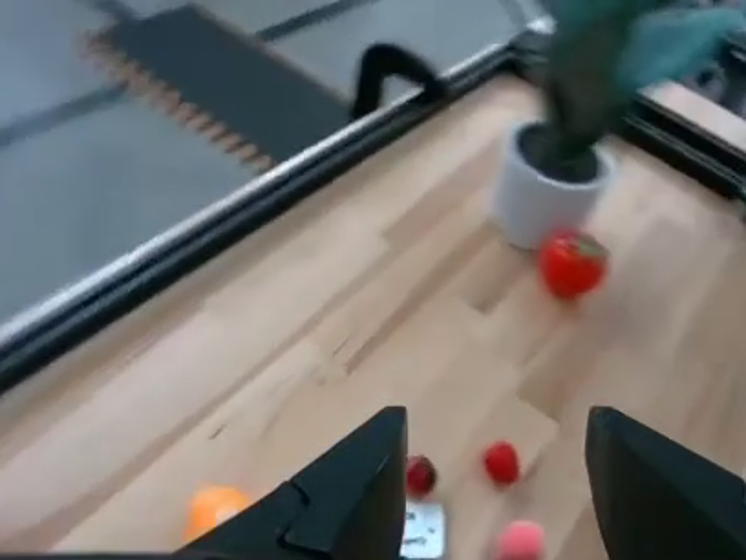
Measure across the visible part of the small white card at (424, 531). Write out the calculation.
Actual span ≈ 3.2 cm
Opposite edges: (421, 558), (428, 504)
Span in the image = √((428 - 421)² + (558 - 504)²) = 54 px
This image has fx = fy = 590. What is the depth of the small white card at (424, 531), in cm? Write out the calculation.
Depth = focal length · actual span / span in the image = 590 · 3.2 / 54 = 35.0 cm
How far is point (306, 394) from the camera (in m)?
0.39
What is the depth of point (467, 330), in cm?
45.8
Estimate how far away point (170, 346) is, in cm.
39.2
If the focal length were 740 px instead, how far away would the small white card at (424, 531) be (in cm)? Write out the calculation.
Depth = focal length · actual span / span in the image = 740 · 3.2 / 54 = 43.9 cm
